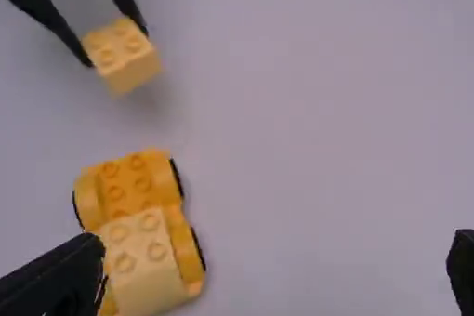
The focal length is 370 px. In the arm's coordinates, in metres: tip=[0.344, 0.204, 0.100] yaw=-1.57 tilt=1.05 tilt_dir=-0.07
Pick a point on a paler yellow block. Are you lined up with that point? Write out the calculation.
Paler yellow block: pixel (122, 54)
Spot straight below the gripper: (251, 314)
Gap right in the image ≈ -0.081 m
Gap up in the image ≈ 0.120 m
Image right, in the arm's axes = (cos(yaw), sin(yaw)) = (cos(-1.57), sin(-1.57)) = (0.001, -1.000)
Image up, in the arm's axes = (-sin(yaw), cos(yaw)) = (1.000, 0.001)
Move = gap right × image right + gap up × image up = -0.081 × (0.001, -1.000) + 0.120 × (1.000, 0.001) = (0.120, 0.081) m
Goal = tip + move = (0.344, 0.204) + (0.120, 0.081) = (0.464, 0.285) m
Length of the move = √(0.120² + 0.081²) = 0.145 m
Lined up (within 0.02 m)? 0.145 ≥ 0.02, so no
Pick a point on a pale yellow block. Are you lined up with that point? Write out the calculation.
Pale yellow block: pixel (140, 266)
Spot straight below the gripper: (251, 314)
Gap right in the image ≈ -0.059 m
Gap up in the image ≈ 0.017 m
Image right, in the arm's axes = (cos(yaw), sin(yaw)) = (cos(-1.57), sin(-1.57)) = (0.001, -1.000)
Image up, in the arm's axes = (-sin(yaw), cos(yaw)) = (1.000, 0.001)
Move = gap right × image right + gap up × image up = -0.059 × (0.001, -1.000) + 0.017 × (1.000, 0.001) = (0.017, 0.059) m
Goal = tip + move = (0.344, 0.204) + (0.017, 0.059) = (0.361, 0.263) m
Length of the move = √(0.017² + 0.059²) = 0.061 m
Lined up (within 0.02 m)? 0.061 ≥ 0.02, so no
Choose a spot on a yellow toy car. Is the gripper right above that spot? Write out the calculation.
Yellow toy car: pixel (126, 198)
Spot straight below the gripper: (251, 314)
Gap right in the image ≈ -0.078 m
Gap up in the image ≈ 0.059 m
Image right, in the arm's axes = (cos(yaw), sin(yaw)) = (cos(-1.57), sin(-1.57)) = (0.001, -1.000)
Image up, in the arm's axes = (-sin(yaw), cos(yaw)) = (1.000, 0.001)
Move = gap right × image right + gap up × image up = -0.078 × (0.001, -1.000) + 0.059 × (1.000, 0.001) = (0.059, 0.078) m
Goal = tip + move = (0.344, 0.204) + (0.059, 0.078) = (0.403, 0.282) m
Length of the move = √(0.059² + 0.078²) = 0.098 m
Lined up (within 0.02 m)? 0.098 ≥ 0.02, so no
